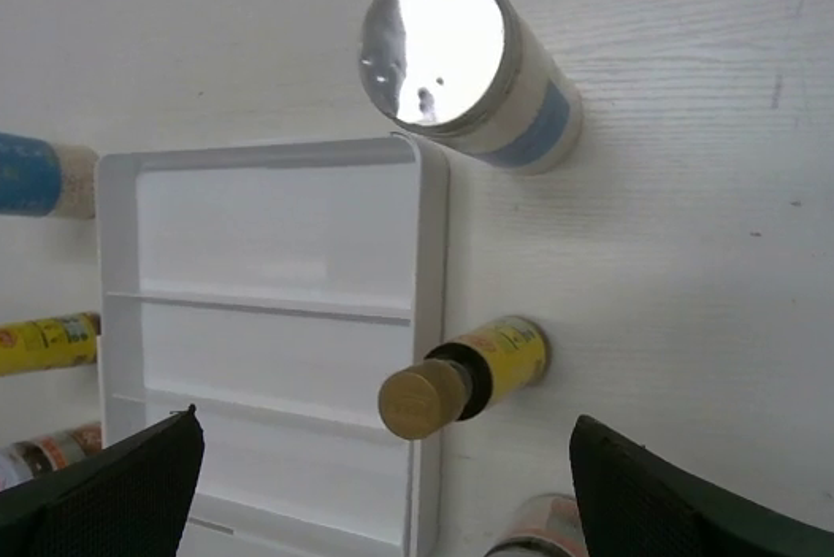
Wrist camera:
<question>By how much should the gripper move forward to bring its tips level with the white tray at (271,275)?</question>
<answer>around 23.9 cm</answer>
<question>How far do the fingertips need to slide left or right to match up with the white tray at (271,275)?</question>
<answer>left 9.3 cm</answer>
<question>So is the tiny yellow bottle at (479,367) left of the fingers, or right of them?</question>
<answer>right</answer>
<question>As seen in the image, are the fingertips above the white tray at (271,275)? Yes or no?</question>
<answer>no</answer>
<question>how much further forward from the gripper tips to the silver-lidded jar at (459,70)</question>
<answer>around 13.3 cm</answer>
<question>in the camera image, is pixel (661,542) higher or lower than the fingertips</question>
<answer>lower</answer>
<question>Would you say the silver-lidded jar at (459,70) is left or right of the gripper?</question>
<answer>right</answer>
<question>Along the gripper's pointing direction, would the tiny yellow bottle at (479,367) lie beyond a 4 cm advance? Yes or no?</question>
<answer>yes</answer>
